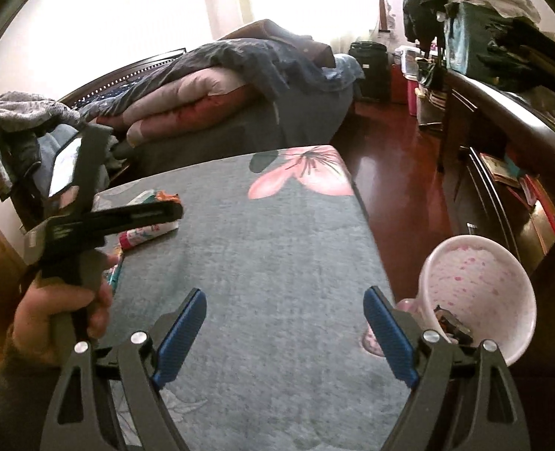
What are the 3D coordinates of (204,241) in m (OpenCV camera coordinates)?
(-0.082, 0.018, 0.250)

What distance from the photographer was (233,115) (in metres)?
0.549

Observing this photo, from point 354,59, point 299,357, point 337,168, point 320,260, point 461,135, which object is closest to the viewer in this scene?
point 299,357

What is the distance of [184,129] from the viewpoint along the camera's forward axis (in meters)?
0.584

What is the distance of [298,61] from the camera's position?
627mm

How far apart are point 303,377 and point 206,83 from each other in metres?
0.587

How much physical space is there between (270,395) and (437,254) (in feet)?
0.935

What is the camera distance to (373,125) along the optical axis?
1.740 metres

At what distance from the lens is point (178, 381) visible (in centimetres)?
13.9

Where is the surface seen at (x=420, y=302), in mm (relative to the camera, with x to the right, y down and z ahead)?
(177, 96, 234)

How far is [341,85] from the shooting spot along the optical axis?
3.740 ft

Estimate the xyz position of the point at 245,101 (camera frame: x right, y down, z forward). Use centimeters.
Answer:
(-8.5, -32.4, 53.6)

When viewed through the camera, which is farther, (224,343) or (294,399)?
(224,343)

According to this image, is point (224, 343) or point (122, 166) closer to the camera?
point (224, 343)

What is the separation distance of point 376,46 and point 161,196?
2730mm

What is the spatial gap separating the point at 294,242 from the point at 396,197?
3.385 ft

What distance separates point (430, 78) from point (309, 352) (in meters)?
1.717

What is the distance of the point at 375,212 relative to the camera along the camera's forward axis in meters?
1.014

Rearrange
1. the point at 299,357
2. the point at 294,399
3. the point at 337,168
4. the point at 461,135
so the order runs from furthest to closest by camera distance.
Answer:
the point at 461,135 > the point at 337,168 > the point at 299,357 > the point at 294,399

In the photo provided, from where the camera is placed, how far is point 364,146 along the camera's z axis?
4.872 ft

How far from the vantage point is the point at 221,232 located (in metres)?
0.255

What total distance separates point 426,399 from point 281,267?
17.3cm

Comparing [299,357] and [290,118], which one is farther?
[290,118]
